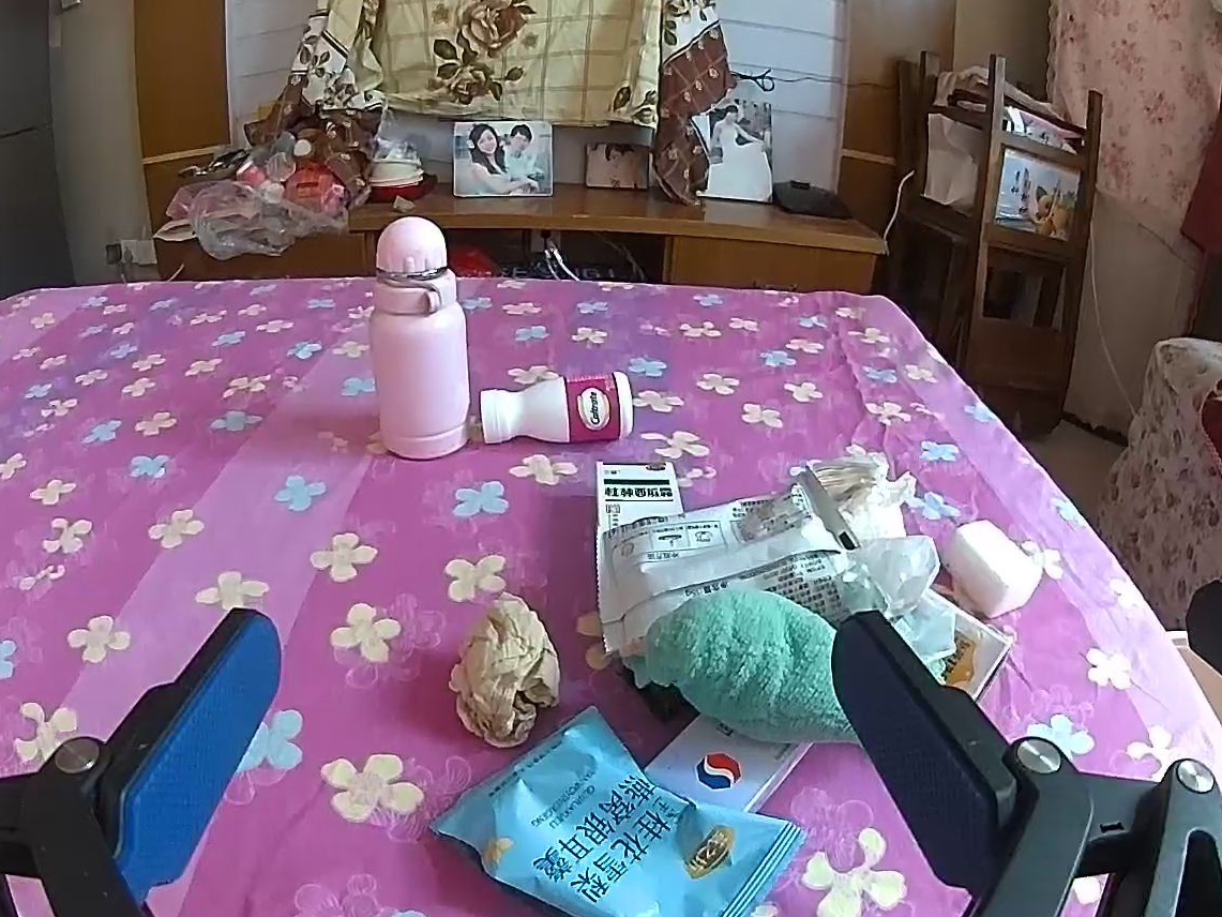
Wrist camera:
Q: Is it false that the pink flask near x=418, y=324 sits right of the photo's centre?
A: yes
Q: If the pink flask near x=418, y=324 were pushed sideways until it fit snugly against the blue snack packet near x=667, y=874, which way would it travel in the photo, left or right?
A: right
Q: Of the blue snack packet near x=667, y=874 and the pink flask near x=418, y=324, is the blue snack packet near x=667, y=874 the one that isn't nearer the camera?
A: no
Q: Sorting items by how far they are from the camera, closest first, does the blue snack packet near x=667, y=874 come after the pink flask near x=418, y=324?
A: no
